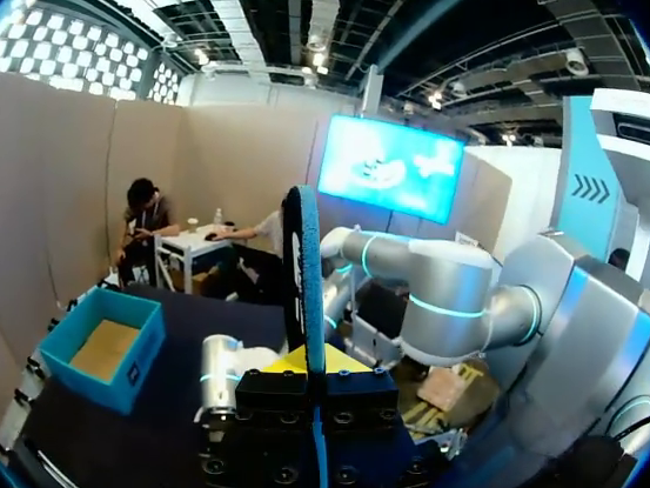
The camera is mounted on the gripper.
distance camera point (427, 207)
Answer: In camera coordinates, point (427, 207) has a depth of 173.5 centimeters.
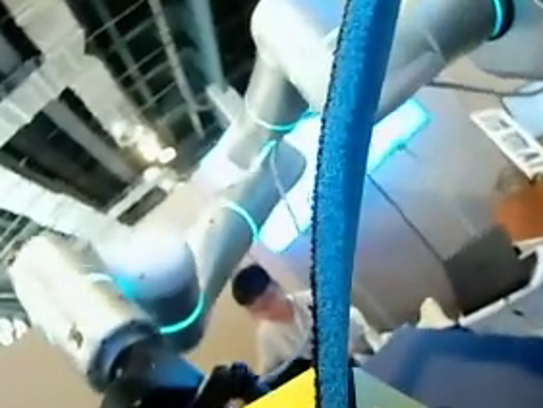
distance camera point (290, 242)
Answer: In camera coordinates, point (290, 242) has a depth of 213.6 centimeters.
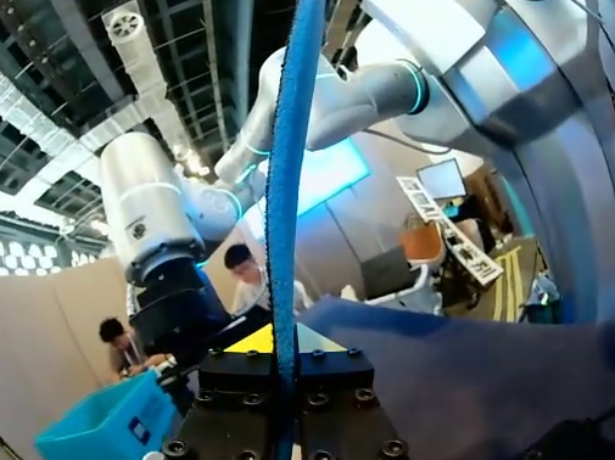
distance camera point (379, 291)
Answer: In camera coordinates, point (379, 291) has a depth of 153.6 centimeters.
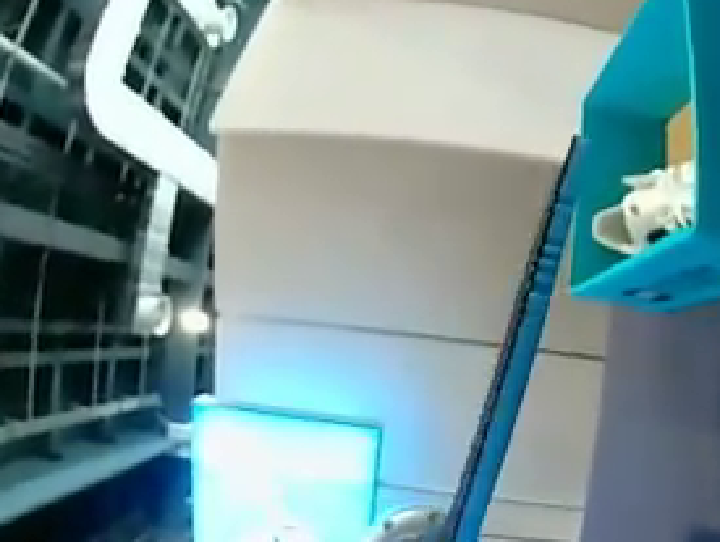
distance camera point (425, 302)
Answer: In camera coordinates, point (425, 302) has a depth of 193.3 centimeters.
